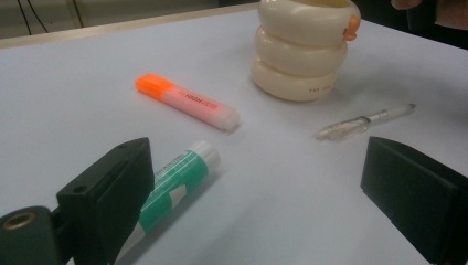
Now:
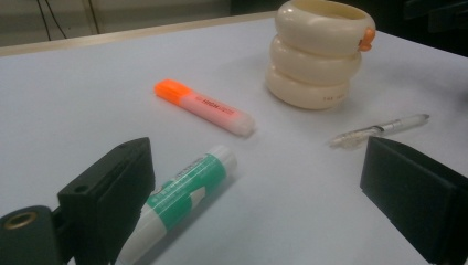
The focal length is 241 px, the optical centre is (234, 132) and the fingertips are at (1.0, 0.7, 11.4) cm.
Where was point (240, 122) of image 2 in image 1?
[224, 116]
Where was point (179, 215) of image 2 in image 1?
[158, 216]
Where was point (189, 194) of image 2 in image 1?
[168, 193]
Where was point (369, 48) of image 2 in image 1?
[354, 37]
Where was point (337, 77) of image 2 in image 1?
[323, 68]
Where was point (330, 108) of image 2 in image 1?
[316, 100]
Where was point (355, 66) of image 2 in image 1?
[341, 56]
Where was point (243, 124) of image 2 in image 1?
[227, 118]
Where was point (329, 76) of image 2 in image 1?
[314, 67]
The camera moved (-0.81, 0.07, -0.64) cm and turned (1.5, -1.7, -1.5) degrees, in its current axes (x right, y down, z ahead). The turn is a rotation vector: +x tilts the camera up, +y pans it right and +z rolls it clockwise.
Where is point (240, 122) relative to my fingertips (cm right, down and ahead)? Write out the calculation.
In image 1: (224, 116)
Lens distortion: small
Corrected for the turn = (224, 116) rotated by (-1.5, 1.7, 1.5) degrees = (232, 122)
Parallax in x = 232 - 240 = -8 px, too small to triangulate
Depth by eye ≈ 22.9 cm
Right of the camera = (x - centre x) * depth / focal length = (240 - 234) * 22.9 / 241 = 0.6 cm
Down from the camera = (y - centre y) * depth / focal length = (122 - 132) * 22.9 / 241 = -1.0 cm
From the fingertips = (right, down, depth) - fingertips = (0.6, -1.0, 22.9) - (1.0, 0.7, 11.4) = (-0.4, -1.7, 11.5) cm
Between the fingers? no
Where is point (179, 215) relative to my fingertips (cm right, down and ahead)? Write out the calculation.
In image 1: (158, 216)
Lens distortion: small
Corrected for the turn = (158, 216) rotated by (-1.5, 1.7, 1.5) degrees = (163, 220)
Parallax in x = 163 - 179 = -16 px
Pixels from centre = 163 - 234 = -71 px
Depth = (focal length * move right - pixels from centre * move ahead) / parallax = (241 * (-0.81) - (-71) * (-0.64)) / (-16) = (-195.21 - 45.44) / (-16) = -240.65 / (-16) = 15.0 cm
Right of the camera = (x - centre x) * depth / focal length = (179 - 234) * 15.0 / 241 = -3.4 cm
Down from the camera = (y - centre y) * depth / focal length = (215 - 132) * 15.0 / 241 = 5.2 cm
From the fingertips = (right, down, depth) - fingertips = (-3.4, 5.2, 15.0) - (1.0, 0.7, 11.4) = (-4.4, 4.5, 3.6) cm
Between the fingers? no
